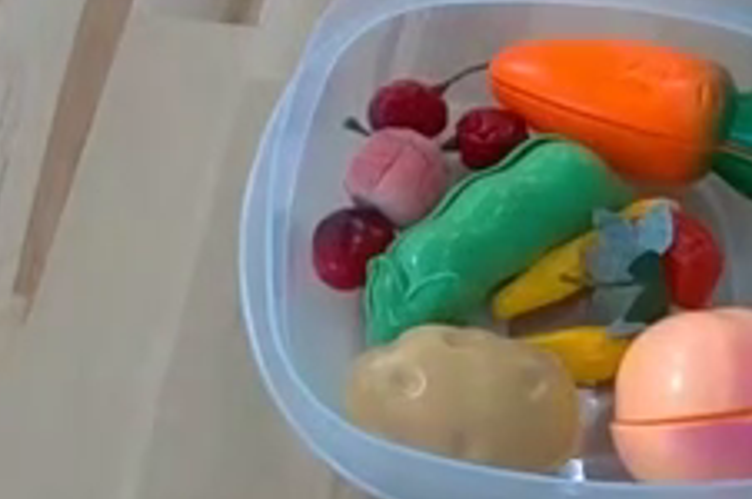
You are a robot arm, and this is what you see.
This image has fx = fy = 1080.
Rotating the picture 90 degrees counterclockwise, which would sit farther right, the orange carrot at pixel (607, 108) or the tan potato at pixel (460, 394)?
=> The tan potato
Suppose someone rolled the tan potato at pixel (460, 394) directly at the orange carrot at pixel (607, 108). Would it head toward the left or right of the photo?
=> Right
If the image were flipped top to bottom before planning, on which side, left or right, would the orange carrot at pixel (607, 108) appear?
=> Right
